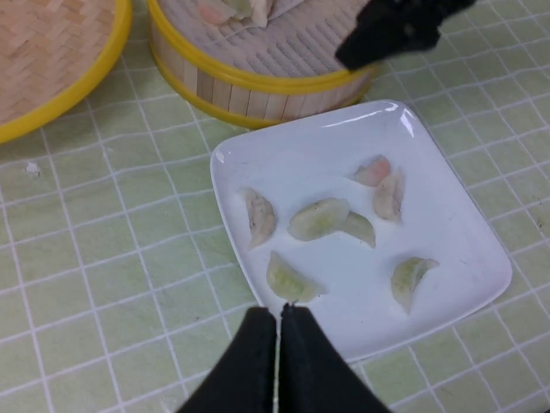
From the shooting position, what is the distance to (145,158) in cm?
50.2

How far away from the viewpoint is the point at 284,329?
102 millimetres

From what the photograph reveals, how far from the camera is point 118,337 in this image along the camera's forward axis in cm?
42.0

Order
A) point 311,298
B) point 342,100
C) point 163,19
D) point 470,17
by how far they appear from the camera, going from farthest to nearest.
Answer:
point 470,17
point 342,100
point 163,19
point 311,298

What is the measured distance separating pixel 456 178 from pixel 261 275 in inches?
8.72

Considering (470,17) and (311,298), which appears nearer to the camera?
(311,298)

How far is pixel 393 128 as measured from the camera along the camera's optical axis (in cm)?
55.5

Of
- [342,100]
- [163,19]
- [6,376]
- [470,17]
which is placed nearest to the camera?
[6,376]

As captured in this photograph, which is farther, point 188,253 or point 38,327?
point 188,253

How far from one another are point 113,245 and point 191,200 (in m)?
0.08

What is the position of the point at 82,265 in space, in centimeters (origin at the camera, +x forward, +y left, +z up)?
(44.3, 16.2, -5.0)

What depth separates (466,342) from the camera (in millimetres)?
468

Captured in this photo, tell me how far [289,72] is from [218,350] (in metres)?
0.29

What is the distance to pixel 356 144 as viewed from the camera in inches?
21.39

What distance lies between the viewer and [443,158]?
0.53m

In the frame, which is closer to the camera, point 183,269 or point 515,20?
point 183,269

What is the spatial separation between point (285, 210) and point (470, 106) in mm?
266

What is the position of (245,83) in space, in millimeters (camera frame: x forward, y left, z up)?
(486, 27, 113)

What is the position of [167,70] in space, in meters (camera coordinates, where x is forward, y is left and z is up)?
(0.536, 0.109, 0.138)

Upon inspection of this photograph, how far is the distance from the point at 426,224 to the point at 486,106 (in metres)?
0.19

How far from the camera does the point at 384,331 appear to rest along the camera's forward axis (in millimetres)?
453

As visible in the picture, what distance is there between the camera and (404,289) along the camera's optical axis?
0.46 meters

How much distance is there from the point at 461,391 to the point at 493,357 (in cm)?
4.6
